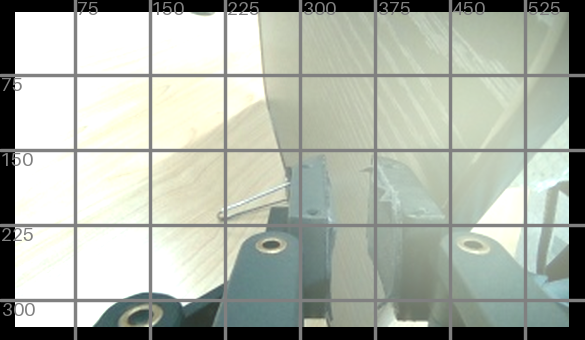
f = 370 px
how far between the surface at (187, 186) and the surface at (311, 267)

about 27.0 centimeters

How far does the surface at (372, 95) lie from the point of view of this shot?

about 14.1 centimeters

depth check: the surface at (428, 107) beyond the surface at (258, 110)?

no

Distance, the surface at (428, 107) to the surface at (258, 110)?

about 34.6 centimeters

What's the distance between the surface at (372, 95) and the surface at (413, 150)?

about 4.5 centimeters

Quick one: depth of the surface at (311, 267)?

about 8.2 centimeters

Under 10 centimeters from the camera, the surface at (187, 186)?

no

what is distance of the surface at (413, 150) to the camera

about 10.3 centimeters

